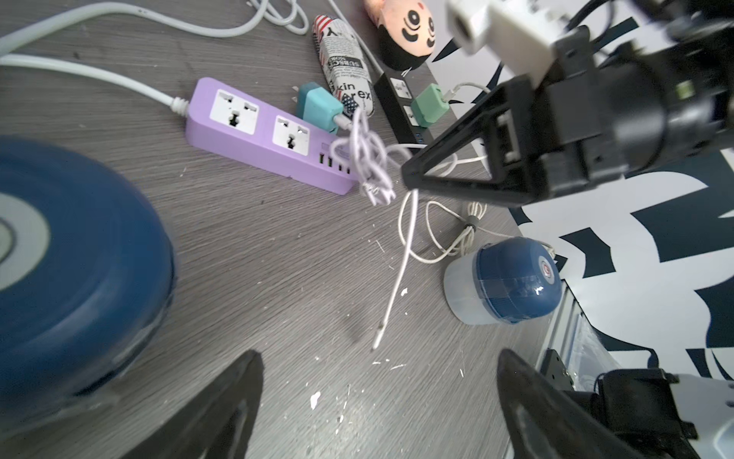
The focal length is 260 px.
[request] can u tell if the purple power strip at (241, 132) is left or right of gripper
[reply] left
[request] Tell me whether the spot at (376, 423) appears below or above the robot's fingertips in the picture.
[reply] below
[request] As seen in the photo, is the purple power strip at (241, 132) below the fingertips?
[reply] no
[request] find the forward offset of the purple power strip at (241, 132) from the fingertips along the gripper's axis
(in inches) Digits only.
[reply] 6.4
